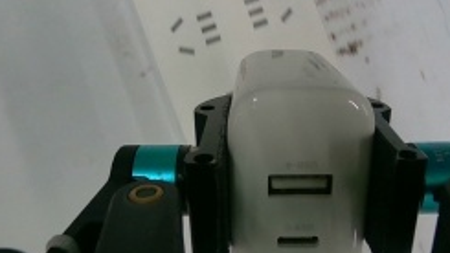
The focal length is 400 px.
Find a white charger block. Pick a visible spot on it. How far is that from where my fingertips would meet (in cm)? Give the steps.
Where the fingertips would meet: pixel (280, 153), depth ≈ 11.2 cm
White charger block: pixel (300, 116), depth ≈ 8.5 cm
Forward = object depth − fingertip depth = 8.5 − 11.2 = -2.7 cm
Right of the fingertips ≈ 0.2 cm
Down from the fingertips ≈ -0.9 cm
Distance = √(forward² + right² + down²) = √((-2.7)² + 0.2² + (-0.9)²) = 2.9 cm
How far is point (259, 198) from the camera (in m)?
0.090
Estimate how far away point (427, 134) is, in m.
0.239
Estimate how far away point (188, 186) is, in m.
0.080
